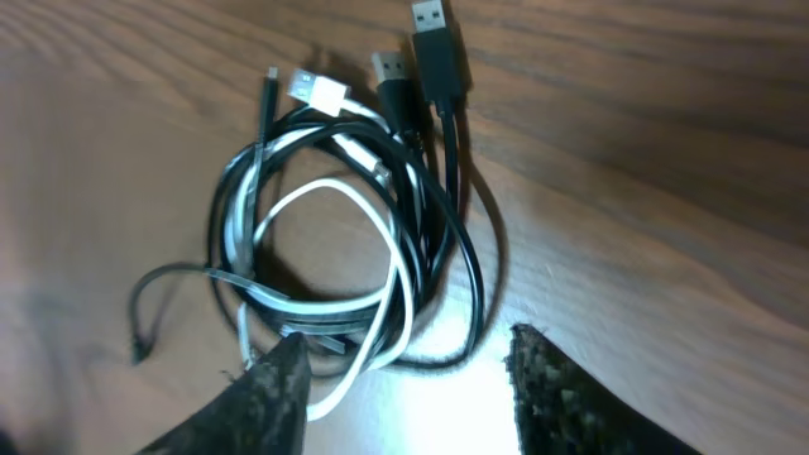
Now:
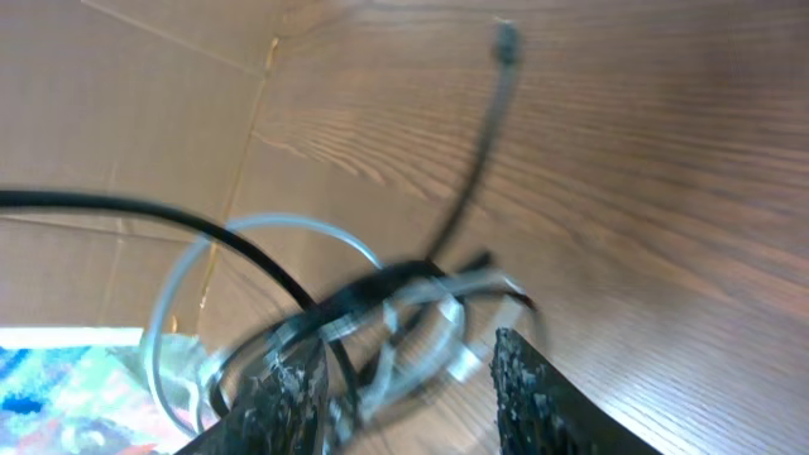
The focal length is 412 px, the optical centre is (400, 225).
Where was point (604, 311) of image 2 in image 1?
[338, 243]
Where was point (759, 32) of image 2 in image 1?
out of view
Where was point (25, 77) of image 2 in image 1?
out of view
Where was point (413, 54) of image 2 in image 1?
out of view
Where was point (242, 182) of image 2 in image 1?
out of view
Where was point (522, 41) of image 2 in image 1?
out of view
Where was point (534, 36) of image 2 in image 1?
out of view
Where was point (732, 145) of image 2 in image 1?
out of view
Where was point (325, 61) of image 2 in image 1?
out of view
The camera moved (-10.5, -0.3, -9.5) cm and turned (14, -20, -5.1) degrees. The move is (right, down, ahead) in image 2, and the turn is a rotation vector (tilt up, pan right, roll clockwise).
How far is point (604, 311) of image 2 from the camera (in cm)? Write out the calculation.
Same point in image 1: (338, 243)
Lens distortion: small
Without the rotation = (338, 243) rotated by (-14, 20, 5.1) degrees = (478, 349)
Shift in x = 478 - 604 = -126 px
Pixels from centre = 478 - 400 = 78 px
Depth = (focal length * move right - pixels from centre * move ahead) / shift = (412 * (-10.5) - 78 * (-9.5)) / (-126) = (-4326 - (-741)) / (-126) = -3585 / (-126) = 28.5 cm
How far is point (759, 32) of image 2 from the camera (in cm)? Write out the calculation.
Same point in image 1: out of view, so can't triangulate
Depth by eye ≈ 24.3 cm
